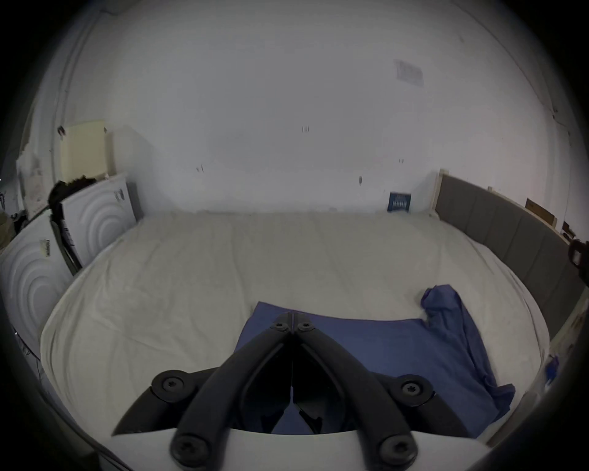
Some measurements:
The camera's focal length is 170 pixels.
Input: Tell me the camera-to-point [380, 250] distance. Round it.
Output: approximately 59 cm
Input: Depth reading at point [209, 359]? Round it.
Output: approximately 25 cm
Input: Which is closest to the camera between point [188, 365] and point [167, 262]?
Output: point [188, 365]
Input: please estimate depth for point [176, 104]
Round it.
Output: approximately 71 cm
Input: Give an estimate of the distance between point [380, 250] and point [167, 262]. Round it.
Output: approximately 76 cm
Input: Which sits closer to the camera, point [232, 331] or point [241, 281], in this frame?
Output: point [232, 331]
